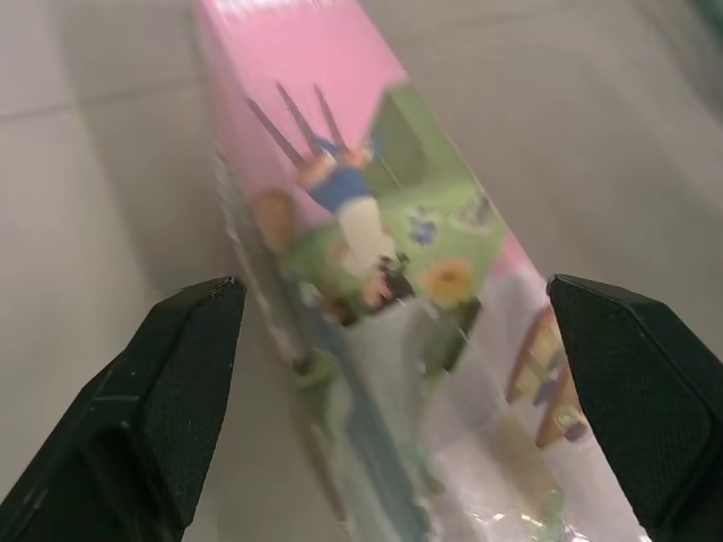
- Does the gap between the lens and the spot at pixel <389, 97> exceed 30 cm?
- no
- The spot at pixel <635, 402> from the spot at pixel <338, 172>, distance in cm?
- 8.6 cm
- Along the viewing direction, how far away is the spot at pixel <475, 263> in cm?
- 11.5 cm
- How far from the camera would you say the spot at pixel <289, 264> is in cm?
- 11.8 cm
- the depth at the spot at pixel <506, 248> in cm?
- 11.9 cm
